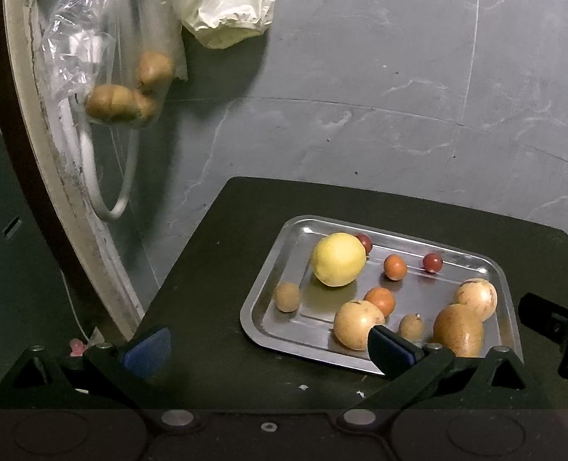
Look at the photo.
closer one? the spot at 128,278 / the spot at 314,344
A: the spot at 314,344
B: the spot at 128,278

A

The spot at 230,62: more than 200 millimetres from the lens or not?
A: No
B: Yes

B

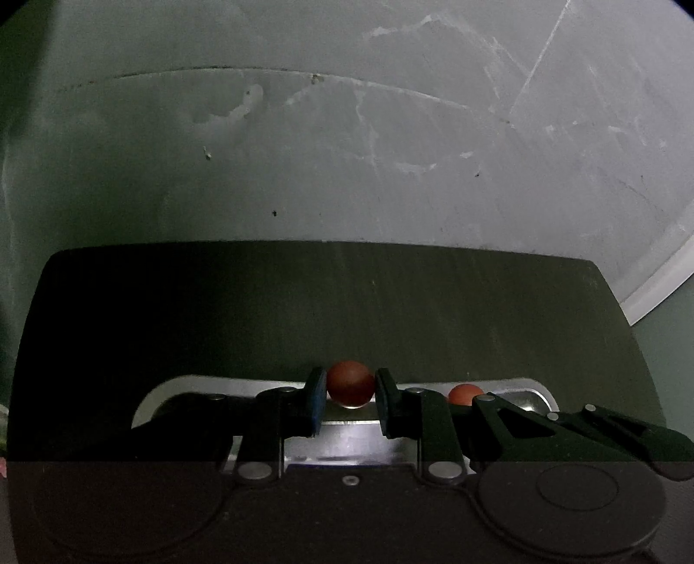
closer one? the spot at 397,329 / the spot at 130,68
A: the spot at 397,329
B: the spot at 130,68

B

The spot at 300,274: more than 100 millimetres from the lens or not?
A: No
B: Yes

B

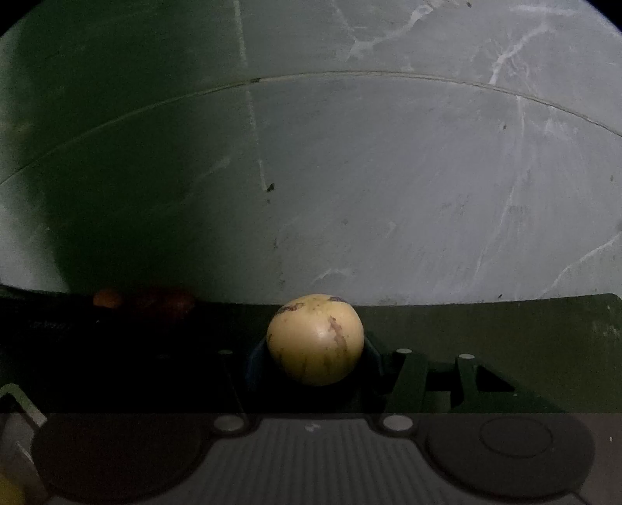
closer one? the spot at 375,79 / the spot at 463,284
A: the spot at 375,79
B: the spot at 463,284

A

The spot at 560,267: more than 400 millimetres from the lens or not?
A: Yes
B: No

B

